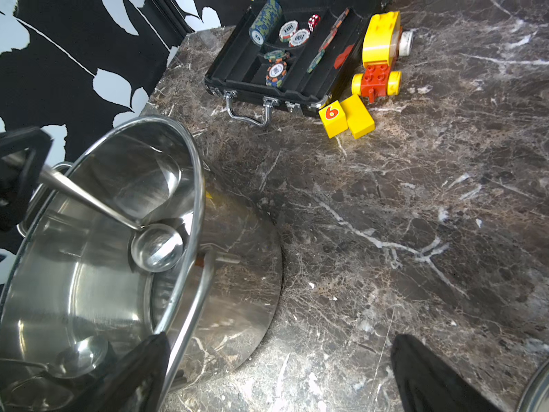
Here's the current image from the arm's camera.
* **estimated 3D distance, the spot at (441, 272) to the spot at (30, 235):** 0.439 metres
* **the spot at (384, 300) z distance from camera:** 0.239 metres
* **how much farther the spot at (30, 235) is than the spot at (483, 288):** 0.047 metres
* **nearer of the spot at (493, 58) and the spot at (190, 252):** the spot at (190, 252)
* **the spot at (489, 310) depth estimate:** 0.203 metres
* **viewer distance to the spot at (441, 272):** 0.227 metres
